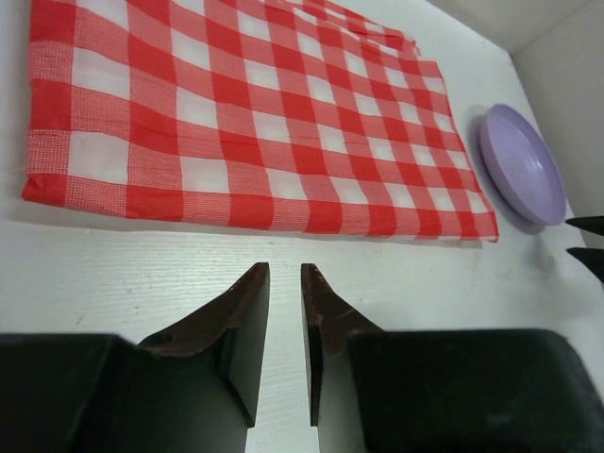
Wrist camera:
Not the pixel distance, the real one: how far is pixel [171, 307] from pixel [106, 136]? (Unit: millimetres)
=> 106
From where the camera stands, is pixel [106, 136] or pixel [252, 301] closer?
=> pixel [252, 301]
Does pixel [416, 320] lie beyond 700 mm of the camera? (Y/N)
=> N
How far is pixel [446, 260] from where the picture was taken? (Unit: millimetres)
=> 391
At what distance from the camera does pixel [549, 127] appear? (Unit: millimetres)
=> 729
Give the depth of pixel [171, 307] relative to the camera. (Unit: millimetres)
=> 224
